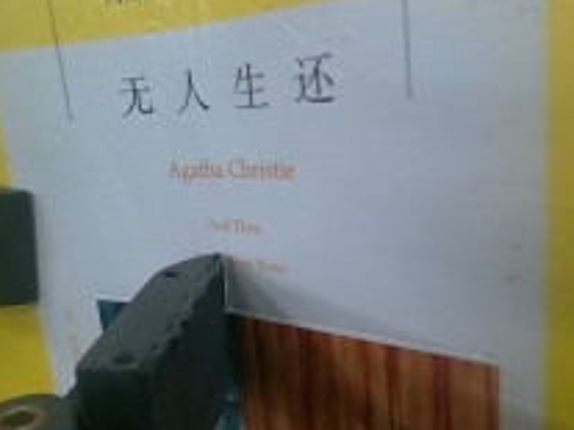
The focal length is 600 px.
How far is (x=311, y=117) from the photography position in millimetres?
83

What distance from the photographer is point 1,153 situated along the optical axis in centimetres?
11.7

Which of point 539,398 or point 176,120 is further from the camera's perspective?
point 176,120

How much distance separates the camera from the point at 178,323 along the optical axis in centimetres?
7.6

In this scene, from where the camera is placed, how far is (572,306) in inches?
2.70

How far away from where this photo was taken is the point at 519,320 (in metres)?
0.072

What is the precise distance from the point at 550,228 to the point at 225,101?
48mm

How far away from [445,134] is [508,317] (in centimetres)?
2.4

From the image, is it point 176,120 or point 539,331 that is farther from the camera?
point 176,120

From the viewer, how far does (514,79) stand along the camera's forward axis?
0.068m

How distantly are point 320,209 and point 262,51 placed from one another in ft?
0.075

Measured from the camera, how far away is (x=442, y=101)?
73 mm

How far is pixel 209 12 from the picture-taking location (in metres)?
0.088

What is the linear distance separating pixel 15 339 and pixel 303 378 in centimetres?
7.5

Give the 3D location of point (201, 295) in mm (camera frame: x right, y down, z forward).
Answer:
(-12, 11, 84)

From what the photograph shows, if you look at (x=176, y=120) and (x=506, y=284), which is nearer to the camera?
(x=506, y=284)

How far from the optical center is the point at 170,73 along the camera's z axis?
0.094 metres

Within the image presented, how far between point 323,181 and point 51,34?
0.054 meters

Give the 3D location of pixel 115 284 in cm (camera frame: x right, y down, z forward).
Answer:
(-3.0, 1.2, 10.9)

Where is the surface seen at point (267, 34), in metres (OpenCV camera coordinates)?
(-0.002, -0.024, 0.084)
